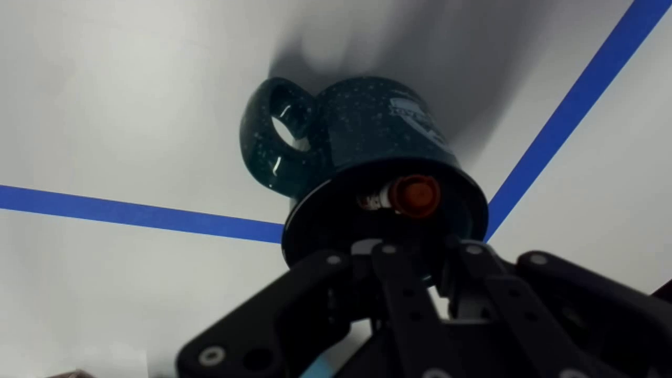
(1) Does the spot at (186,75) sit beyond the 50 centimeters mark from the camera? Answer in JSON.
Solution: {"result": false}
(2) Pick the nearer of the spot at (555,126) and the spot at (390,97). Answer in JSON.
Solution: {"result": "spot at (390,97)"}
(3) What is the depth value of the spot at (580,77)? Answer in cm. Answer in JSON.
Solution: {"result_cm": 24.3}
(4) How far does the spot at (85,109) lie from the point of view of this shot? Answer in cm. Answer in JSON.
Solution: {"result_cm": 23.3}
